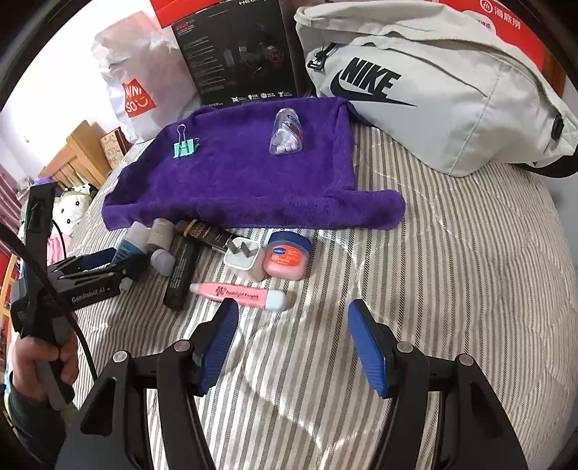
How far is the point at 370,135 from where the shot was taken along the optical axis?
26.6cm

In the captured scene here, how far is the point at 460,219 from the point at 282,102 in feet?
0.928

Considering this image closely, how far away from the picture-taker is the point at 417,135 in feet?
0.667

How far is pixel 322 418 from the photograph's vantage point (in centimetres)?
12.2

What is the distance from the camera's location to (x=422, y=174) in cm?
21.9

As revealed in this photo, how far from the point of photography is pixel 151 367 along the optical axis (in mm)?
63

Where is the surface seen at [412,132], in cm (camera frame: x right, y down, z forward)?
(13.7, -13.1, 20.6)

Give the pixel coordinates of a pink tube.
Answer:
(235, 295)

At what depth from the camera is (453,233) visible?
17.7 cm

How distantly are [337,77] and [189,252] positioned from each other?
0.299 metres

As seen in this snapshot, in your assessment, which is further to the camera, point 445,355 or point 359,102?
point 359,102

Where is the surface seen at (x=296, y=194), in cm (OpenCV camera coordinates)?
(0.3, -5.3, 22.3)

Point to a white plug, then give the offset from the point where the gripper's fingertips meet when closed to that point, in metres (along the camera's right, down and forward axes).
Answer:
(242, 259), offset (-0.041, -0.026, 0.040)

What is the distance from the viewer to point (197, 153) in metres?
0.301

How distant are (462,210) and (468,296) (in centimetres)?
9.7

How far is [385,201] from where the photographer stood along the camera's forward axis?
163 mm

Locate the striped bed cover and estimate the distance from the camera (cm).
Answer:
(433, 271), 16.3 cm

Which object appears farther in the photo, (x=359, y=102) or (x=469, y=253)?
(x=359, y=102)

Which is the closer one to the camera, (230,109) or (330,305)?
(330,305)

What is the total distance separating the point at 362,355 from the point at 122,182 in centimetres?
36.6

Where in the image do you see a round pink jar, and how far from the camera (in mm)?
(287,259), 171 mm
